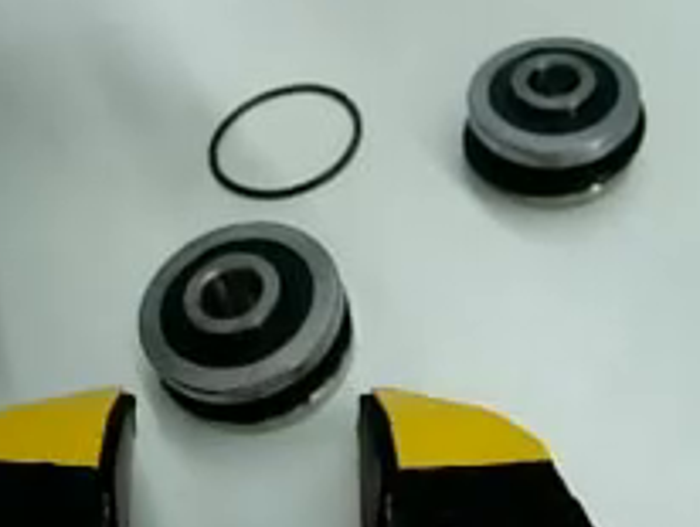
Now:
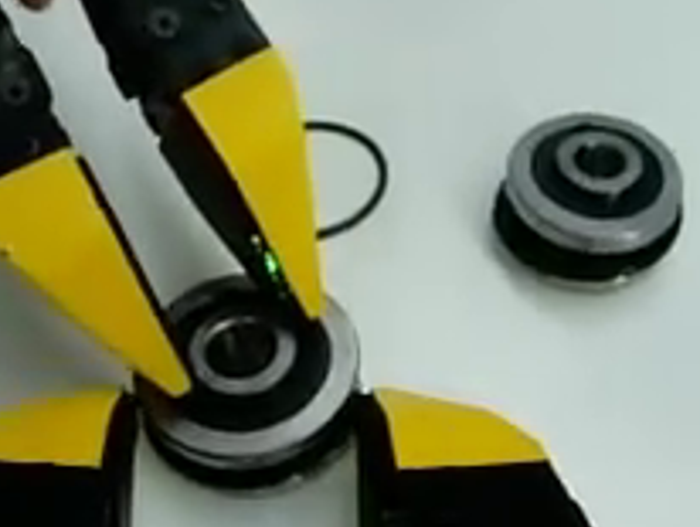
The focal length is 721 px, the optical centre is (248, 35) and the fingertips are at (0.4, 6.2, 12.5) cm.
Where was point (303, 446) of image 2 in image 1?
[297, 375]
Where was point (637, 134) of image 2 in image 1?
[590, 50]
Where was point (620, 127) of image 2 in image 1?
[572, 46]
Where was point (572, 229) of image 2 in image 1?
[535, 148]
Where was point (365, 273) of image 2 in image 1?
[345, 217]
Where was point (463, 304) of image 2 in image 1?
[440, 233]
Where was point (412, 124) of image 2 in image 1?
[379, 70]
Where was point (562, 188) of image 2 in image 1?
[520, 111]
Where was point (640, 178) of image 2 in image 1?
[596, 90]
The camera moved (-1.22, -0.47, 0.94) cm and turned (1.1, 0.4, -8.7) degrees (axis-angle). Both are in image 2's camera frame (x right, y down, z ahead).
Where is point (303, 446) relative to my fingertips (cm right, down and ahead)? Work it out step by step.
In image 1: (297, 375)
Lens distortion: too large to triangulate
Depth by eye ≈ 10.9 cm
Right of the camera ≈ 1.0 cm
Down from the camera ≈ 7.1 cm
From the fingertips = (right, down, depth) − fingertips = (1.0, 7.1, 10.9) − (0.4, 6.2, 12.5) = (0.6, 0.9, -1.6) cm
Would the fingertips close on that exact spot? yes
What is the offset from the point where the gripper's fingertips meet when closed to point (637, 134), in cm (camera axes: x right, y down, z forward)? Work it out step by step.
In image 1: (590, 50)
Lens distortion: too large to triangulate
Depth by eye ≈ 15.2 cm
Right of the camera ≈ 9.2 cm
Down from the camera ≈ 2.3 cm
From the fingertips = (right, down, depth) − fingertips = (9.2, 2.3, 15.2) − (0.4, 6.2, 12.5) = (8.8, -3.9, 2.7) cm
Would the fingertips close on that exact spot? no
